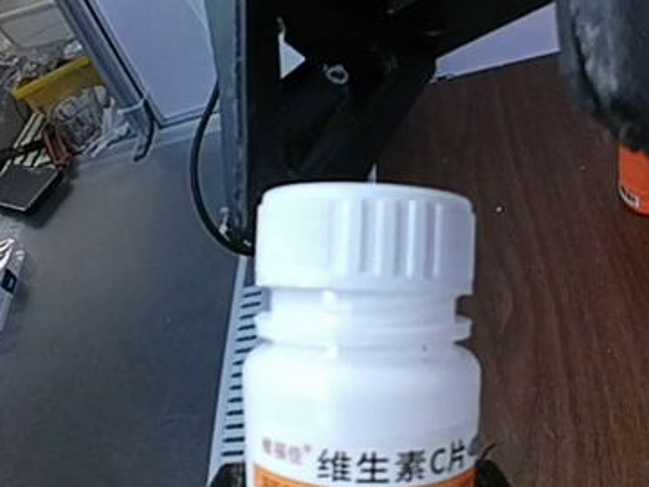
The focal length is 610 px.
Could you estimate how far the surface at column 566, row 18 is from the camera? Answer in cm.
5.8 cm
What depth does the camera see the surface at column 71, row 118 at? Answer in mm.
813 mm
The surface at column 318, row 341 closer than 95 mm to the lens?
Yes
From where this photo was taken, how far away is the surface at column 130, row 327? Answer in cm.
53.8 cm
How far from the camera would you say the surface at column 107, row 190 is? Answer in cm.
70.5 cm
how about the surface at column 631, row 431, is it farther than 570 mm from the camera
No
